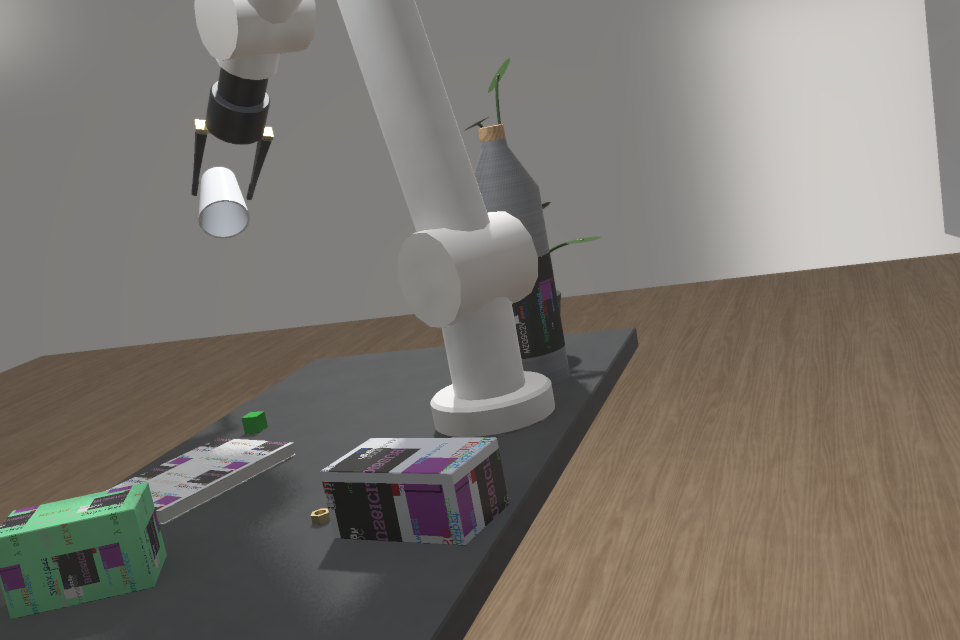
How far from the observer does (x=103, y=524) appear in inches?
33.15

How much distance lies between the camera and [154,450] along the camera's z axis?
4.184 meters

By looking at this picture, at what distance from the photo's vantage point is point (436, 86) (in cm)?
108.4

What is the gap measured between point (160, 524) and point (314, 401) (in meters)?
0.381

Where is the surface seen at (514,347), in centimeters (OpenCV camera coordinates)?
(3.7, 2.9, 111.1)

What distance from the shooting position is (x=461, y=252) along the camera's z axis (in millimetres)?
1049

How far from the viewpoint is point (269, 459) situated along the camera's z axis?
111.7 cm

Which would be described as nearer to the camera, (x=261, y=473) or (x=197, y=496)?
(x=197, y=496)

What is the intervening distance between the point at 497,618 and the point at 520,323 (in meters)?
1.292

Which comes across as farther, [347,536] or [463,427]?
[463,427]

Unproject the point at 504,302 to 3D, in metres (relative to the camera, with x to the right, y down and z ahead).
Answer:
(0.026, -0.019, 1.098)

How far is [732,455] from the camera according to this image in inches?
118.94

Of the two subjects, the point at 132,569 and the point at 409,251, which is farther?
the point at 409,251

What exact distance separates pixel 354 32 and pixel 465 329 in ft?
1.088

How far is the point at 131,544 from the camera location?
2.782 feet

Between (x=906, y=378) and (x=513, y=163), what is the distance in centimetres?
262.6

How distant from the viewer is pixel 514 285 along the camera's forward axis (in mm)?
1095
